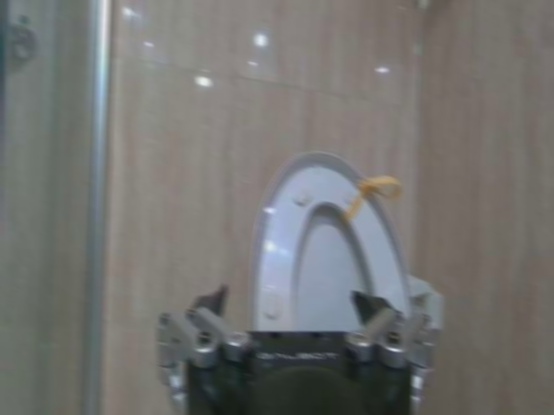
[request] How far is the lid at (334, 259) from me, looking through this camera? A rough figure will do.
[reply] 72 cm
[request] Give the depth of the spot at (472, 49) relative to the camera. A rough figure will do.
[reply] 89 cm
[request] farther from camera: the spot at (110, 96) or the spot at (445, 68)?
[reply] the spot at (445, 68)
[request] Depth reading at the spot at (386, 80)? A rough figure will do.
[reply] 108 cm
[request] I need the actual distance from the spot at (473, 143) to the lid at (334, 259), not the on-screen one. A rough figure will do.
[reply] 55 cm
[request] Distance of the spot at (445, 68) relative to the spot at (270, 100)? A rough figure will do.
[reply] 63 cm
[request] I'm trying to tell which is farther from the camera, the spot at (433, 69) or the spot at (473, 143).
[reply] the spot at (433, 69)
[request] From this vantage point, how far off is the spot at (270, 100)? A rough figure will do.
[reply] 97 cm
